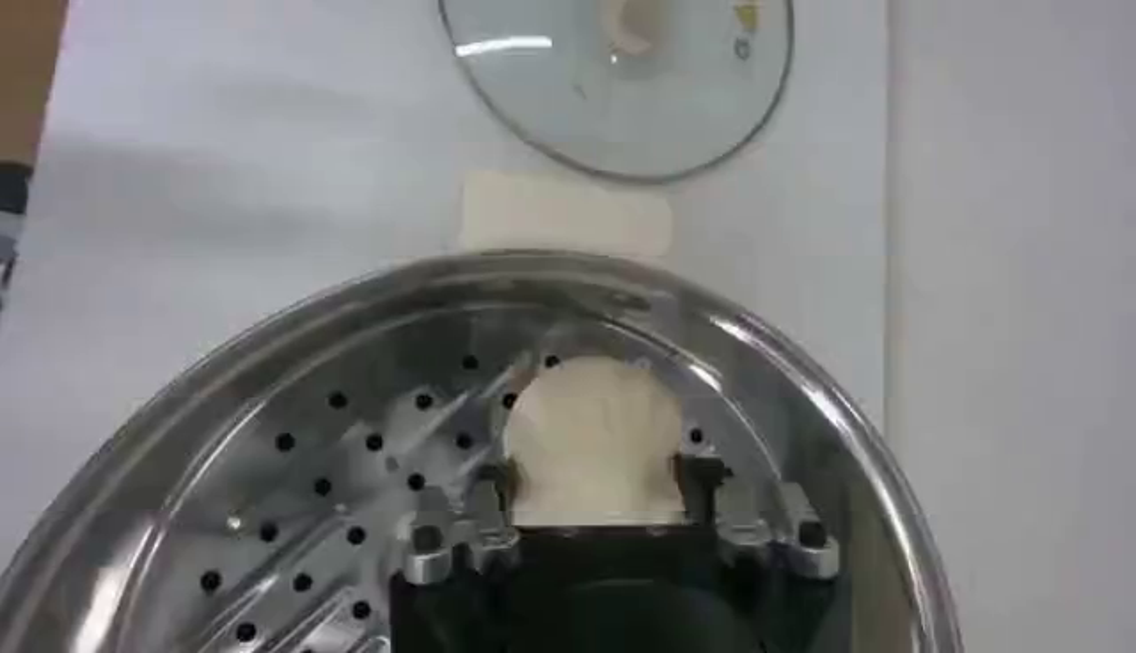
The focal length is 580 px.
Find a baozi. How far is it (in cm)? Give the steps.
Position in the image: (595, 435)
Edge pixels: (505, 442), (682, 438)
Apparent size = √((682 - 505)² + (442 - 438)²) = 177 px
Real size ≈ 6.0 cm
Distance from the camera = focal length · real size / apparent size = 580 · 6.0 / 177 = 19.7 cm
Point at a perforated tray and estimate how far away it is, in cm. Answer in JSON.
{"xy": [339, 488], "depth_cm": 22.5}
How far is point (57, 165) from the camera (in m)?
0.348
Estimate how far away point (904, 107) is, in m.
0.488
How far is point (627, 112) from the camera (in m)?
0.428
